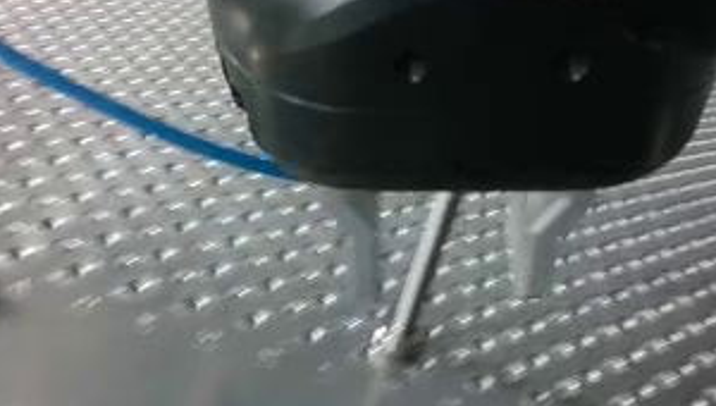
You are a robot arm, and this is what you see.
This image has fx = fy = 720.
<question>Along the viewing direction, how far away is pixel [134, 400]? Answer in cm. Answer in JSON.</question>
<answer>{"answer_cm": 20.2}</answer>
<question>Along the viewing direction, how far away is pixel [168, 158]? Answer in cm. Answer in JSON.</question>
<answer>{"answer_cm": 32.1}</answer>
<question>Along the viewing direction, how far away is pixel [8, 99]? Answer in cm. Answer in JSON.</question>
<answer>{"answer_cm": 33.6}</answer>
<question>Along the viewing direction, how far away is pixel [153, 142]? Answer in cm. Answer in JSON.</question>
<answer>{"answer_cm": 33.0}</answer>
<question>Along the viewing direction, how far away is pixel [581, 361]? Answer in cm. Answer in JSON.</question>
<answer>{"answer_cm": 26.1}</answer>
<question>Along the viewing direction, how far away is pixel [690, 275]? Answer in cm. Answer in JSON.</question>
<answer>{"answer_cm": 33.6}</answer>
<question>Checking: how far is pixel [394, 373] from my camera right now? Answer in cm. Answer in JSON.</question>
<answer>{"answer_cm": 23.5}</answer>
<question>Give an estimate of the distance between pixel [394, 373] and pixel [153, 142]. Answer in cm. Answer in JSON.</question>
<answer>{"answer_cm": 16.3}</answer>
